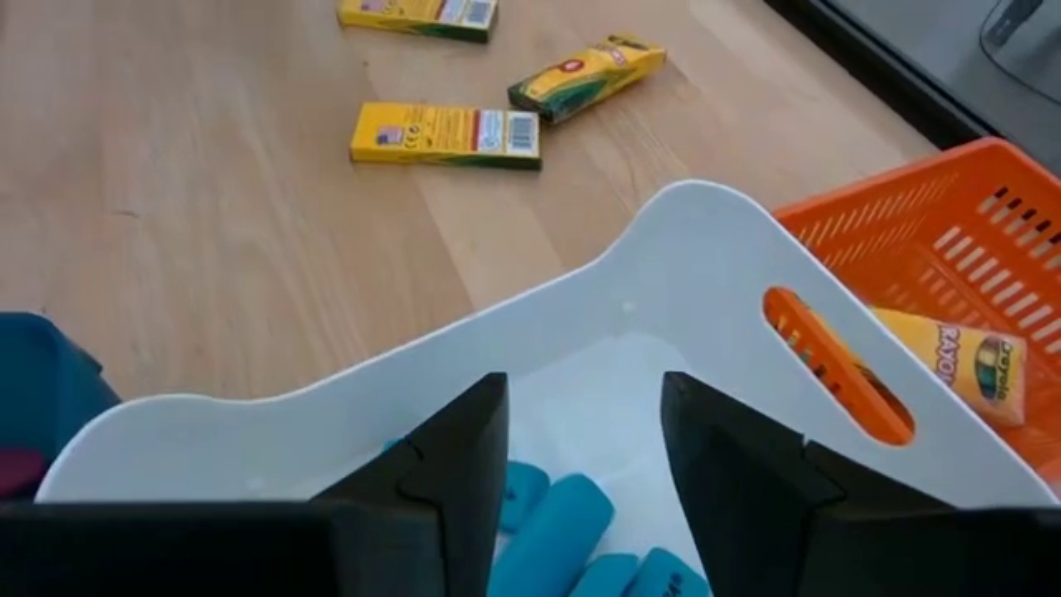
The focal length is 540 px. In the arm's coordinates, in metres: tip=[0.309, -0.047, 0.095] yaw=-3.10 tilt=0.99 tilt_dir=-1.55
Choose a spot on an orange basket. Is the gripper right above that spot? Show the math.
Orange basket: at (937, 234)
Where the gripper would land: (556, 501)
Error right in the image ≈ 0.190 m
Error up in the image ≈ 0.132 m
Image right, in the arm's axes = (cos(yaw), sin(yaw)) = (cos(-3.10), sin(-3.10)) = (-0.999, -0.042)
Image up, in the arm's axes = (-sin(yaw), cos(yaw)) = (0.042, -0.999)
Move = error right × image right + error up × image up = 0.190 × (-0.999, -0.042) + 0.132 × (0.042, -0.999) = (-0.184, -0.140) m
Goal = tip + move = (0.309, -0.047) + (-0.184, -0.140) = (0.125, -0.187) m
Length of the move = √((-0.184)² + (-0.140)²) = 0.231 m
Lined up (within 0.02 m)? 0.231 ≥ 0.02, so no
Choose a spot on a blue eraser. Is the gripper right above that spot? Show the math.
Blue eraser: at (542, 558)
Where the gripper would land: (556, 501)
Error right in the image ≈ -0.005 m
Error up in the image ≈ -0.016 m
Image right, in the arm's axes = (cos(yaw), sin(yaw)) = (cos(-3.10), sin(-3.10)) = (-0.999, -0.042)
Image up, in the arm's axes = (-sin(yaw), cos(yaw)) = (0.042, -0.999)
Move = error right × image right + error up × image up = -0.005 × (-0.999, -0.042) + (-0.016) × (0.042, -0.999) = (0.004, 0.016) m
Goal = tip + move = (0.309, -0.047) + (0.004, 0.016) = (0.313, -0.031) m
Length of the move = √(0.004² + 0.016²) = 0.016 m
Lined up (within 0.02 m)? 0.016 < 0.02, so yes
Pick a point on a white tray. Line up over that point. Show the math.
White tray: at (654, 312)
Where the gripper would land: (556, 501)
Error right in the image ≈ 0.041 m
Error up in the image ≈ 0.077 m
Image right, in the arm's axes = (cos(yaw), sin(yaw)) = (cos(-3.10), sin(-3.10)) = (-0.999, -0.042)
Image up, in the arm's axes = (-sin(yaw), cos(yaw)) = (0.042, -0.999)
Move = error right × image right + error up × image up = 0.041 × (-0.999, -0.042) + 0.077 × (0.042, -0.999) = (-0.038, -0.079) m
Goal = tip + move = (0.309, -0.047) + (-0.038, -0.079) = (0.271, -0.126) m
Length of the move = √((-0.038)² + (-0.079)²) = 0.088 m
Lined up before moving (within 0.02 m)? 0.088 ≥ 0.02, so no
